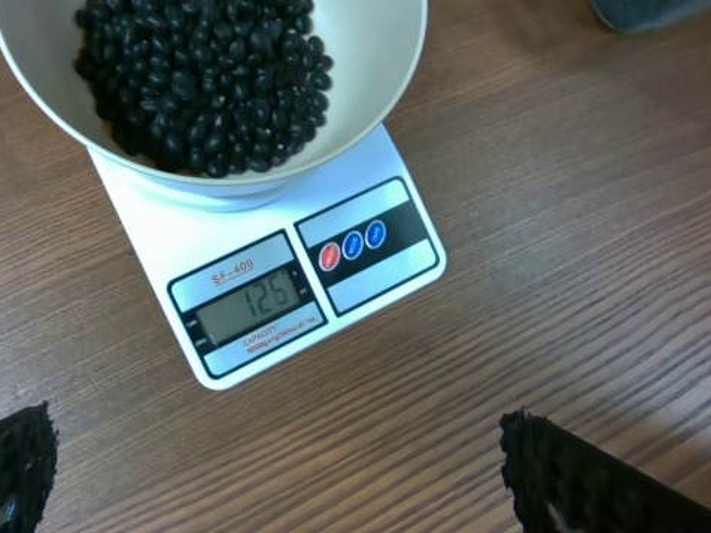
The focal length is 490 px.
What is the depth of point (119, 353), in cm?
26.0
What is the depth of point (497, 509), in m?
0.28
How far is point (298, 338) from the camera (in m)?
0.26
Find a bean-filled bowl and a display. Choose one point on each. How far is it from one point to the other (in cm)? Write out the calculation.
Bean-filled bowl: at (218, 91), depth ≈ 23.6 cm
Display: at (267, 297), depth ≈ 25.6 cm
Gap across the image ≈ 10.4 cm
Depth gap = 25.6 - 23.6 = 2.0 cm
Total distance = √(gap across the image² + depth gap²) = √(10.4² + 2.0²) = 10.6 cm
